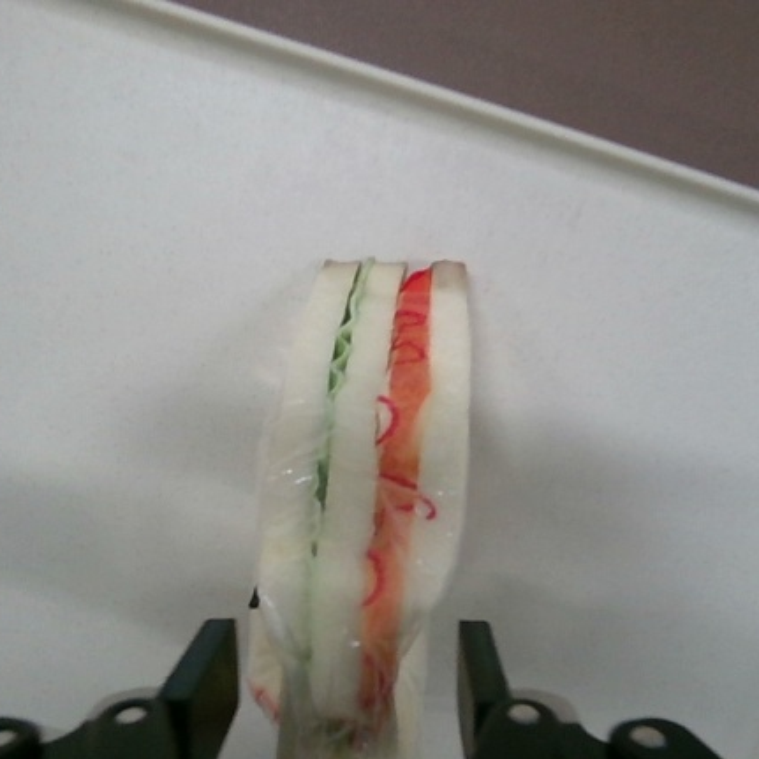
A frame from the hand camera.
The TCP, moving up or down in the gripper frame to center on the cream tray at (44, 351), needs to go 7 centimetres up.
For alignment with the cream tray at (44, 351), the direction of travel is left.
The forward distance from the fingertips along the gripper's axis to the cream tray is 7 centimetres.
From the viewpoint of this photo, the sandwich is 16 centimetres away.
